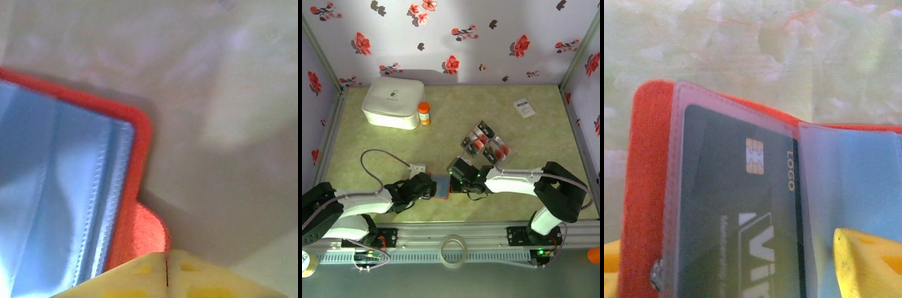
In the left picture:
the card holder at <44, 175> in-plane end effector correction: left 5 cm, up 1 cm
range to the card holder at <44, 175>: 12 cm
